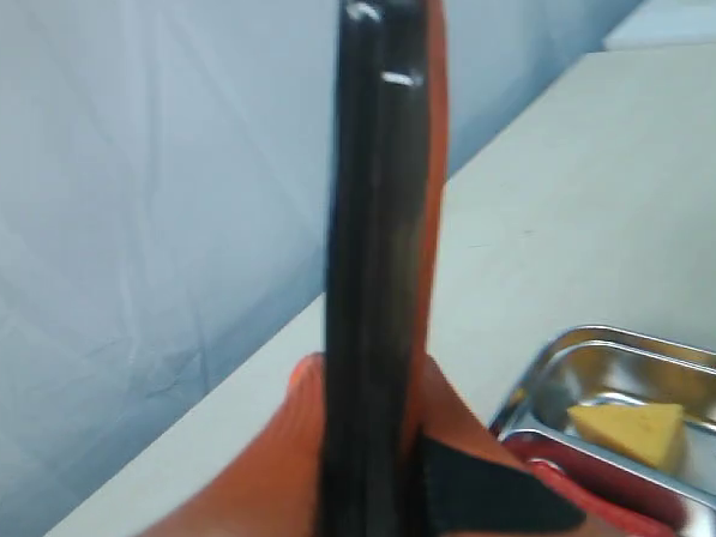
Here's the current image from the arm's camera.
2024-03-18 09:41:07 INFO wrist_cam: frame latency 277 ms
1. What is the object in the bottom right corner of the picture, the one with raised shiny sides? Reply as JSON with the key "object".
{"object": "metal tray"}
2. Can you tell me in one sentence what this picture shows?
A blurry black and orange gripper part stands close to the camera over a pale tabletop, with a shiny metal tray holding a yellow wedge at the lower right and a pale blue-grey sheet behind.
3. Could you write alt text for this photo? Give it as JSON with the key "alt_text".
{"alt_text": "Close-up of a black and orange gripper above a pale table, beside a metal container with a yellow wedge inside"}
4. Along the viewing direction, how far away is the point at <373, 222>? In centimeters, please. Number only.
7
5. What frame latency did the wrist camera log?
The logged frame latency was 277 ms.
